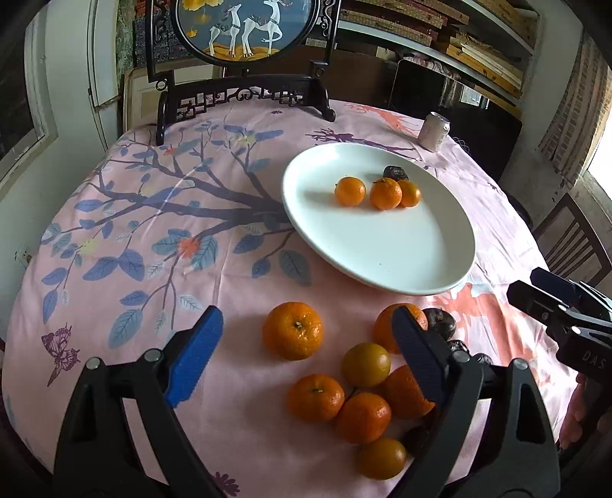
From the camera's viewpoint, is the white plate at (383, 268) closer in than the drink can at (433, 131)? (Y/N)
Y
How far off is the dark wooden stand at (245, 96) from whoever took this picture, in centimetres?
about 43 centimeters
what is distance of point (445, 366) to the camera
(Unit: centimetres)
about 6 centimeters
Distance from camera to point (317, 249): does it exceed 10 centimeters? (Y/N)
Y
